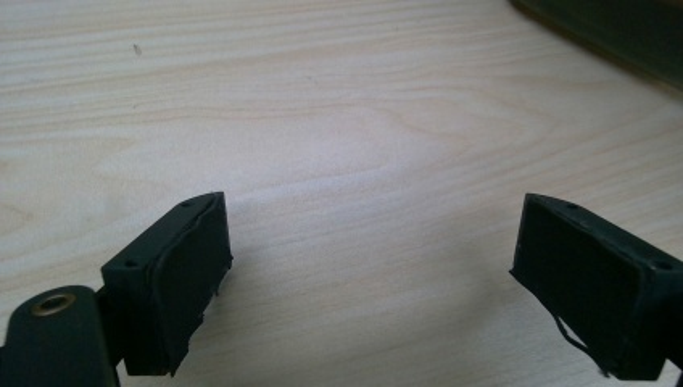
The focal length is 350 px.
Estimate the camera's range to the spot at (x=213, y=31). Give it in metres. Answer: 0.15 metres.
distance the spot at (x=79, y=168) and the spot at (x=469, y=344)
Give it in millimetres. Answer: 136 millimetres.
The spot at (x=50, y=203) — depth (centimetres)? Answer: 11 centimetres.
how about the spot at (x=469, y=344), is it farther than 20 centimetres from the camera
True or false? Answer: False.
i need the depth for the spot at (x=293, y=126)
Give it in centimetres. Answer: 13 centimetres.
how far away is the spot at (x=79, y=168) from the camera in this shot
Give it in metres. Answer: 0.12 metres.
